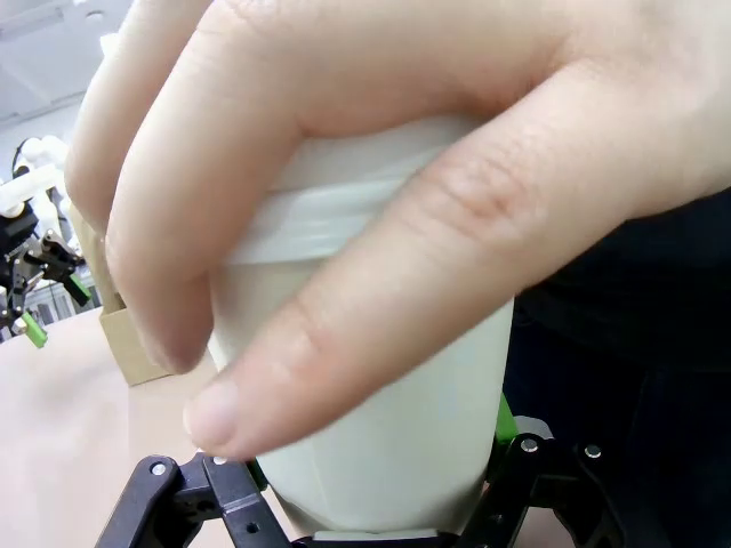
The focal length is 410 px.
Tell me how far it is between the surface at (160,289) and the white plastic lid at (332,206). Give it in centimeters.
2.9 cm
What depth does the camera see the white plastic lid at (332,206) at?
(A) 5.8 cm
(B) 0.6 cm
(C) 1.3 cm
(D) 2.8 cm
A
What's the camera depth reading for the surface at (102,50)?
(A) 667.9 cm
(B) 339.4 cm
B
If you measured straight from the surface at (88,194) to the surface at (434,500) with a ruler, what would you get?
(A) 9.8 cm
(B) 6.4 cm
A
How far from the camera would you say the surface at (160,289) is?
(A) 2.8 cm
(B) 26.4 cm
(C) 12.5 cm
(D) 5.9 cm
D
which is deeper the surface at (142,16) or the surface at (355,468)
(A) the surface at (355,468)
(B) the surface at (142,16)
A
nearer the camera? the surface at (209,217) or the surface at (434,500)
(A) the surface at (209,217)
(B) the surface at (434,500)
A
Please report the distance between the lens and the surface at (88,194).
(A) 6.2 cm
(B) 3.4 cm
A
